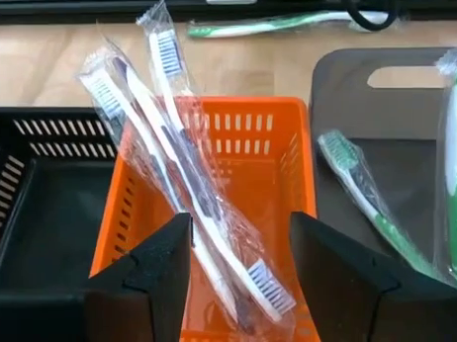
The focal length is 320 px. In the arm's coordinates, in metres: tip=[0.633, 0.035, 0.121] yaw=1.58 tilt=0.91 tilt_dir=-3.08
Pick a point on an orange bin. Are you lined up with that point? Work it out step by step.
Orange bin: pixel (271, 134)
Where the gripper would land, going straight down: (239, 276)
Error right in the picture ≈ 0.027 m
Error up in the picture ≈ 0.094 m
Picture right, in the arm's axes = (cos(yaw), sin(yaw)) = (cos(1.58), sin(1.58)) = (-0.009, 1.000)
Picture up, in the arm's axes = (-sin(yaw), cos(yaw)) = (-1.000, -0.009)
Move = error right × picture right + error up × picture up = 0.027 × (-0.009, 1.000) + 0.094 × (-1.000, -0.009) = (-0.094, 0.026) m
Goal = tip + move = (0.633, 0.035) + (-0.094, 0.026) = (0.539, 0.061) m
Length of the move = √((-0.094)² + 0.026²) = 0.098 m
Lined up (within 0.02 m)? 0.098 ≥ 0.02, so no
